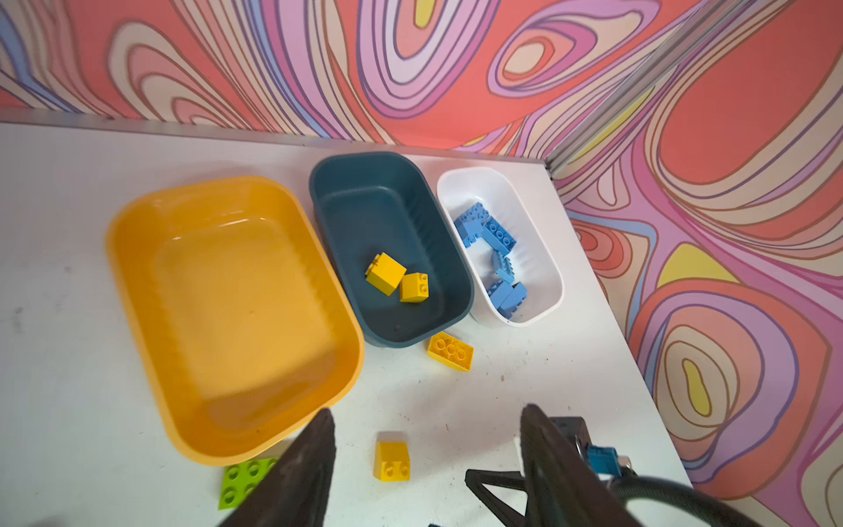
[request] If the gripper visits the green lego at pixel <244, 474> and then comes home, is the homeward part of the trip rightward as seen from the wrist camera?
[reply] yes
[request] If air were blown at the green lego at pixel <244, 474> from the outside inward toward the photo's middle, which way would the green lego at pixel <244, 474> be pushed, right or left?
[reply] right
